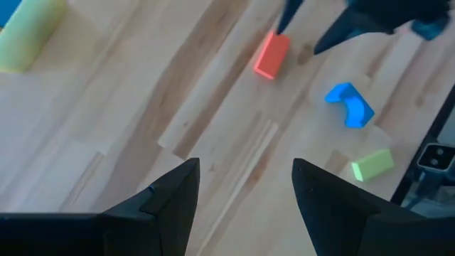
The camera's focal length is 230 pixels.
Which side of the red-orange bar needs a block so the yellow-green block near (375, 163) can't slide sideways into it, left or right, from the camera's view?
Right.
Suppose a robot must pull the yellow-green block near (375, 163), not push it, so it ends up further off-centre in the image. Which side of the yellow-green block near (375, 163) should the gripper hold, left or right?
Right.
